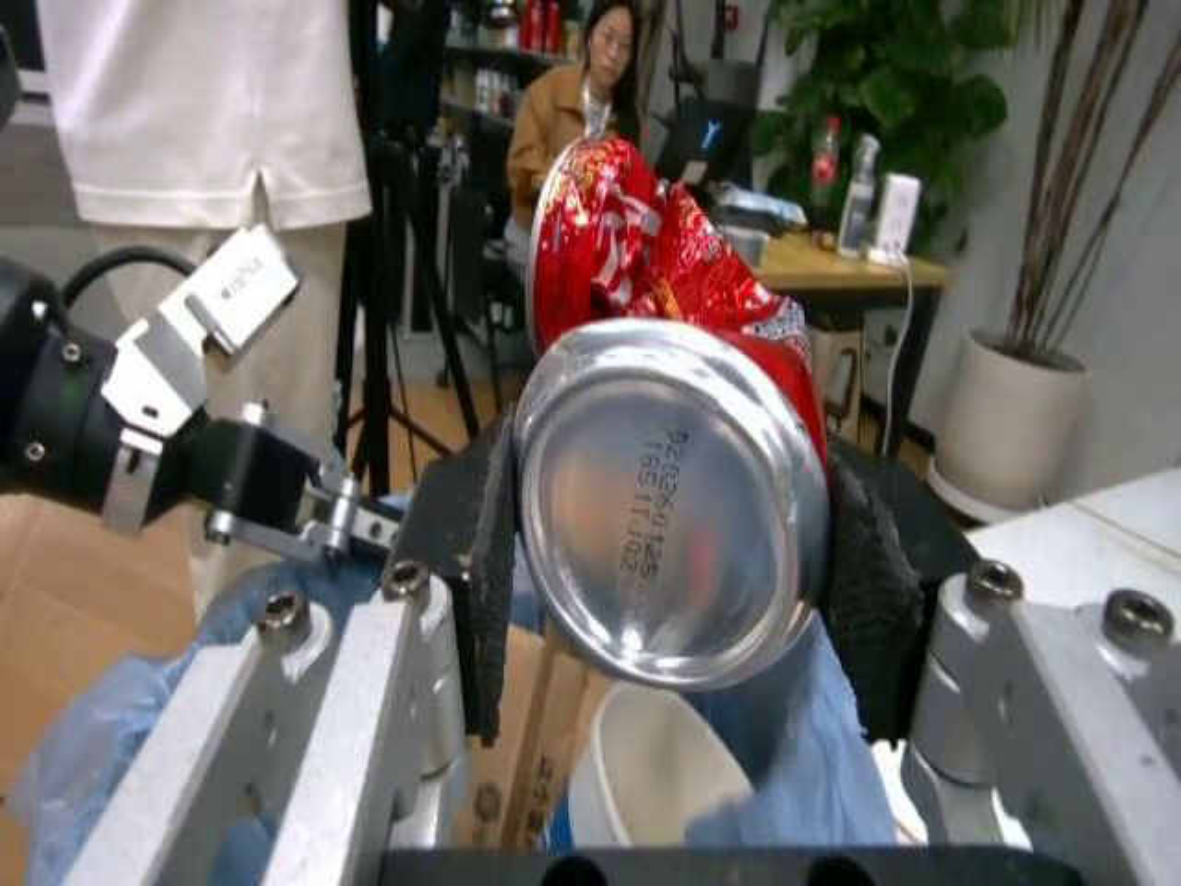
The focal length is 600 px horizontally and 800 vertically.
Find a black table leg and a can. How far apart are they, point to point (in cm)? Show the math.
Black table leg: pixel (912, 346), depth ≈ 157.7 cm
Can: pixel (674, 490), depth ≈ 11.7 cm
Difference across the image ≈ 88.1 cm
Depth difference = 157.7 - 11.7 = 146.0 cm
Distance = √(difference across the image² + depth difference²) = √(88.1² + 146.0²) = 170.5 cm
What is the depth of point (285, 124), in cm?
58.2
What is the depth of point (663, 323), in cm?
11.3
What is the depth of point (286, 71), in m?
0.57
